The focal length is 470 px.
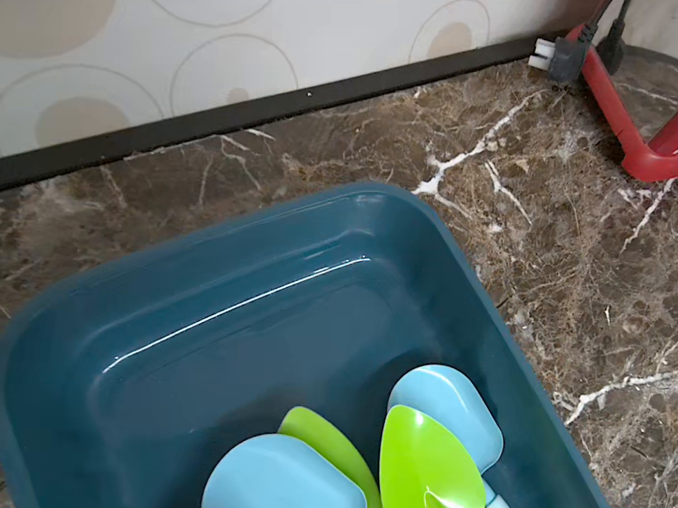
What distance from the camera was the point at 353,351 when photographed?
340 mm

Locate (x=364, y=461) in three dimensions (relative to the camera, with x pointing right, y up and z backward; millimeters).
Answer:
(18, -131, -309)

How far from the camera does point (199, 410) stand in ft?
1.042

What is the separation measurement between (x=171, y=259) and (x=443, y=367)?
17.8cm

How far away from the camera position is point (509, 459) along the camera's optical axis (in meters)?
0.307

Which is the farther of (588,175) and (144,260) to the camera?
(588,175)

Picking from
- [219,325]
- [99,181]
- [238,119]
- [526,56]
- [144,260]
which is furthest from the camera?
[526,56]

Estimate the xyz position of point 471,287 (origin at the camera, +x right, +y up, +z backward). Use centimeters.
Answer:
(8.8, -2.0, -29.9)

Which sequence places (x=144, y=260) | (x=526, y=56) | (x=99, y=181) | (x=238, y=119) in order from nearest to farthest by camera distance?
(x=144, y=260) → (x=99, y=181) → (x=238, y=119) → (x=526, y=56)

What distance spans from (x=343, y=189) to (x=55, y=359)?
17.8 cm

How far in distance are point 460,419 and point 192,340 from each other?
184mm

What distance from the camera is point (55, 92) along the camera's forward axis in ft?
1.264

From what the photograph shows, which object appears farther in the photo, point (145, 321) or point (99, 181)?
point (99, 181)

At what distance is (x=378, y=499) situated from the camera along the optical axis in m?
0.287

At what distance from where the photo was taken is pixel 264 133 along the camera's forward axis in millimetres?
415

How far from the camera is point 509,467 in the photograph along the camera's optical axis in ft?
1.004

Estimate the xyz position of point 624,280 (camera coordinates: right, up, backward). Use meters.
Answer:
(0.271, -0.021, -0.398)

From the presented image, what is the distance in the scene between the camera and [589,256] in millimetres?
404

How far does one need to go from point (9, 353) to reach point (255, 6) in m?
0.270

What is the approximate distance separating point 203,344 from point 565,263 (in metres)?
0.301

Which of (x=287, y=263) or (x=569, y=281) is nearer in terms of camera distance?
(x=287, y=263)

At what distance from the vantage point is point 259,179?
397mm

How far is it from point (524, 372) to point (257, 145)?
0.265m
